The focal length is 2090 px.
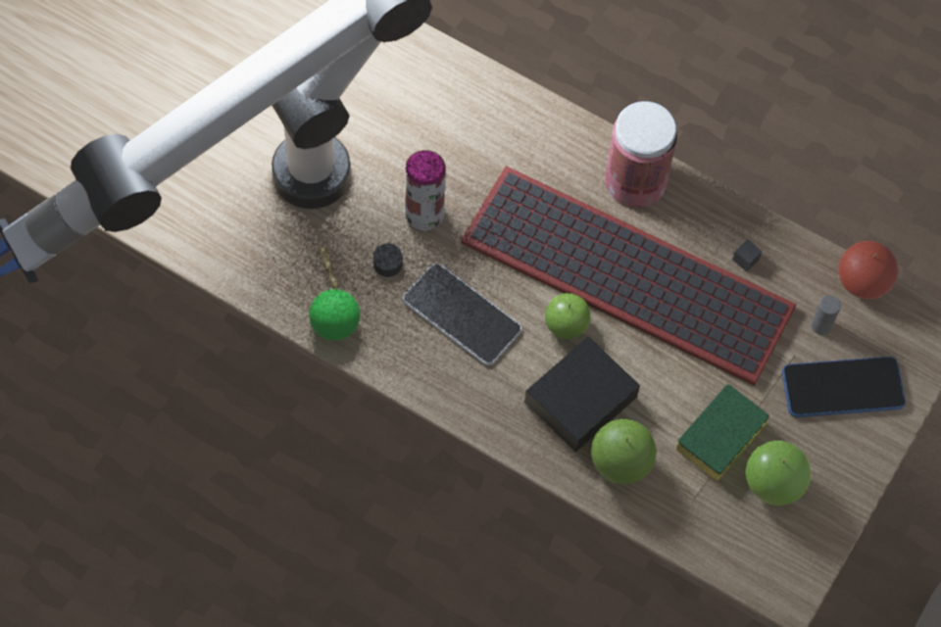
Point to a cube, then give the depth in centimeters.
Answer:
[747, 255], 276.9 centimeters

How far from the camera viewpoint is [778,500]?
102.38 inches

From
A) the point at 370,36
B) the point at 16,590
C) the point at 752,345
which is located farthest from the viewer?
the point at 16,590

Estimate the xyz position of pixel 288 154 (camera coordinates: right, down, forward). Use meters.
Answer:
(-0.239, -0.210, 2.745)

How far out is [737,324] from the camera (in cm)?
273.4

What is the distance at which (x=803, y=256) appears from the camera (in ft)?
9.185

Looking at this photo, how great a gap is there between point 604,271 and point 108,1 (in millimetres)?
809

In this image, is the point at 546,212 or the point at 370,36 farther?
the point at 546,212

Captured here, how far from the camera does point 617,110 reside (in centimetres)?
396.3

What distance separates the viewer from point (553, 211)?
2.798 m

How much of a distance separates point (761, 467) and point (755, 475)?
13 mm

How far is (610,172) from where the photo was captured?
9.143 ft

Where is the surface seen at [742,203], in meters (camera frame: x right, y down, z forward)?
(0.369, -0.150, 2.832)

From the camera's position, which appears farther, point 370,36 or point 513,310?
point 513,310

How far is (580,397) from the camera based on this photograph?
104.60 inches

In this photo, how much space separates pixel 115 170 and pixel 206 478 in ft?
3.995

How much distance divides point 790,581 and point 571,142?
679 millimetres

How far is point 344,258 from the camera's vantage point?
2.779 metres
